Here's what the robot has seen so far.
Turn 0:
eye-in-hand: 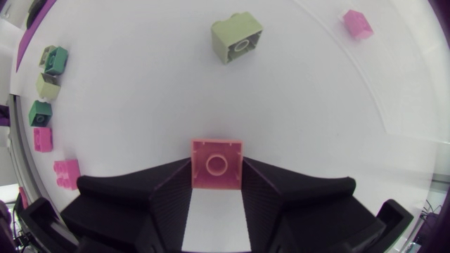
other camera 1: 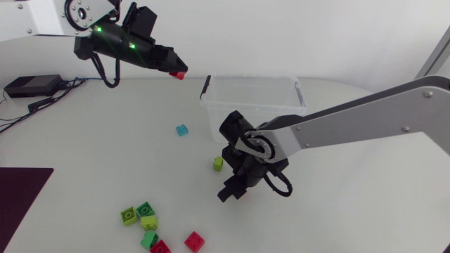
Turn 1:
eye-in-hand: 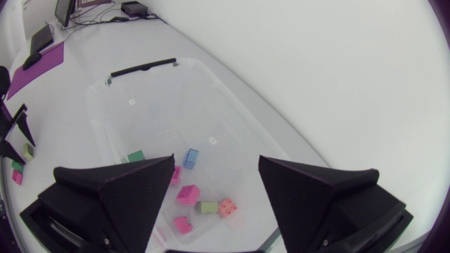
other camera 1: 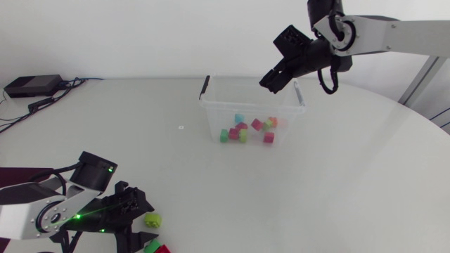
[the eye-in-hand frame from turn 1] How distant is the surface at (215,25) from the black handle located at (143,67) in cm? 46.7 cm
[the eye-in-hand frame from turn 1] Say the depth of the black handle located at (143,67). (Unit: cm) 20.3 cm
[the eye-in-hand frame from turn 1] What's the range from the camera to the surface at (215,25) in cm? 55.5 cm
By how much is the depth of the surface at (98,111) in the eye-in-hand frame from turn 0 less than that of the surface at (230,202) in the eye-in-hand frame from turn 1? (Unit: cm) 15.7 cm
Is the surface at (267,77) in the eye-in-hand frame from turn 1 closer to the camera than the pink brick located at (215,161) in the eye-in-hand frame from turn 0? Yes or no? No
